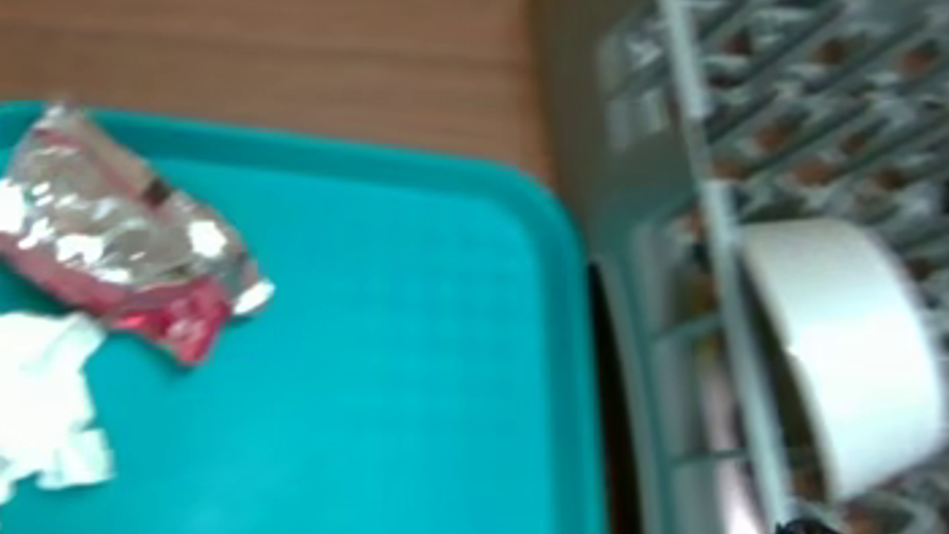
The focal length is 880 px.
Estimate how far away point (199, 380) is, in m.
0.38
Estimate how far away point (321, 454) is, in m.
0.38
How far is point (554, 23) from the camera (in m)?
0.46
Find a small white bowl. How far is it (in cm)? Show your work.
Pixel: (852, 353)
Edges: (808, 221), (892, 473)
Apparent span = sqrt((892 - 808)**2 + (473 - 221)**2) = 266 px
Physical span ~ 9.7 cm
Distance = focal length * physical span / apparent span = 880 * 9.7 / 266 = 32.1 cm
